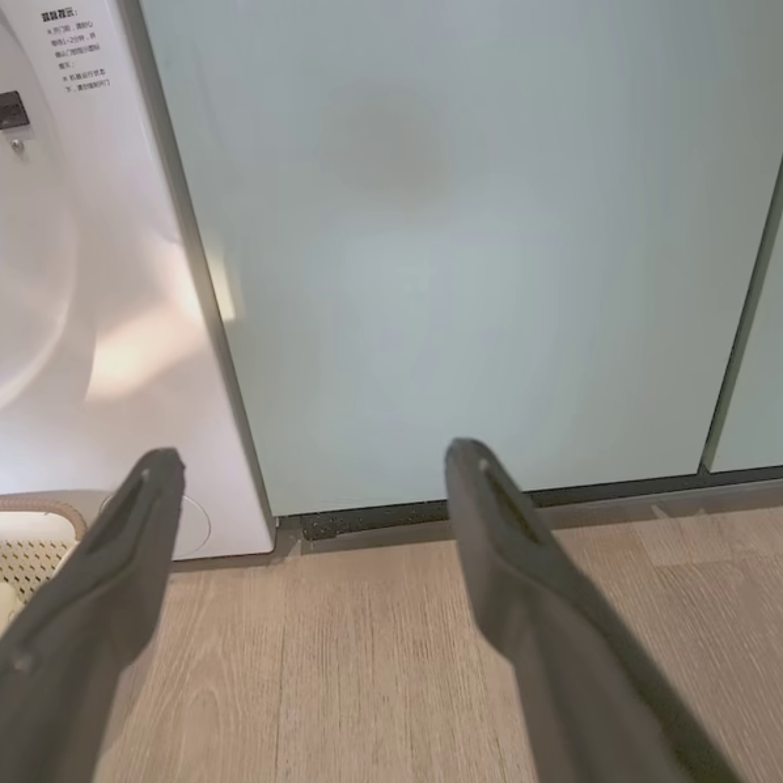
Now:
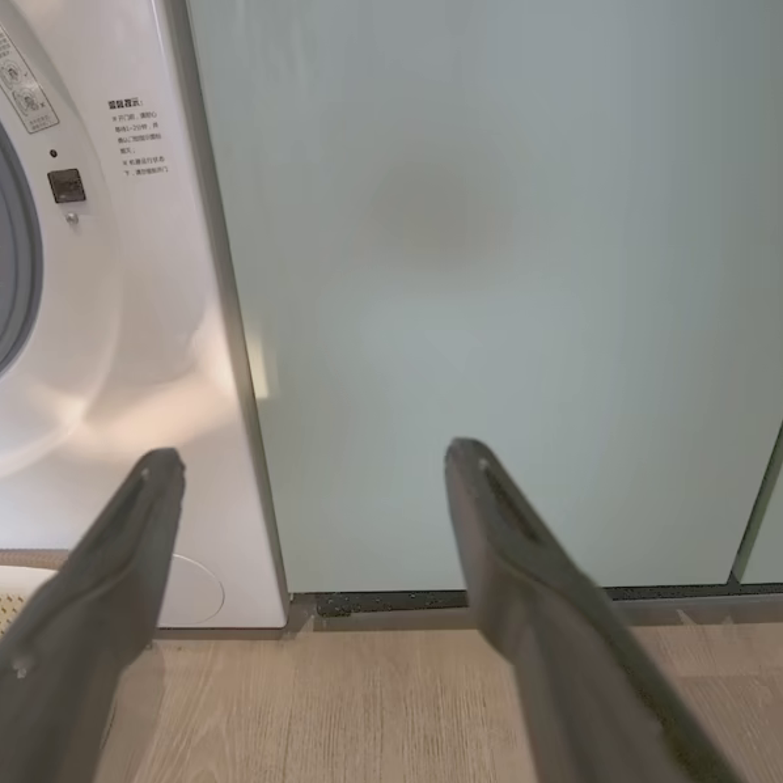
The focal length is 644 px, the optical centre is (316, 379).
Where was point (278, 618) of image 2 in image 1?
[265, 544]
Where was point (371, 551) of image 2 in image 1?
[350, 469]
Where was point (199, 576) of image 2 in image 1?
[184, 508]
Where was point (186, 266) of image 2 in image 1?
[139, 187]
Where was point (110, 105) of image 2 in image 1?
[44, 17]
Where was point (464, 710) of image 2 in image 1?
[450, 614]
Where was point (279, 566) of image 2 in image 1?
[261, 492]
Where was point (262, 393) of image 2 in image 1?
[229, 315]
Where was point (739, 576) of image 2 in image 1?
[708, 465]
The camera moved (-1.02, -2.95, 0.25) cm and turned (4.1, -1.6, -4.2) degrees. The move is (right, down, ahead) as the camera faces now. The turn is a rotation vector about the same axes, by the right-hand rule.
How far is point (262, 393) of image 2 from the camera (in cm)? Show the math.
In image 1: (229, 315)
Lens distortion: small
Corrected for the turn = (229, 315) rotated by (-4.1, 1.6, 4.2) degrees = (251, 356)
Parallax in y = 356 - 393 = -37 px
Pixels from centre = 356 - 379 = -23 px
Depth = (focal length * move down - pixels from centre * move ahead) / parallax = (644 * (-2.95) - (-23) * 0.25) / (-37) = (-1899.8 - (-5.75)) / (-37) = -1894.05 / (-37) = 51.2 cm
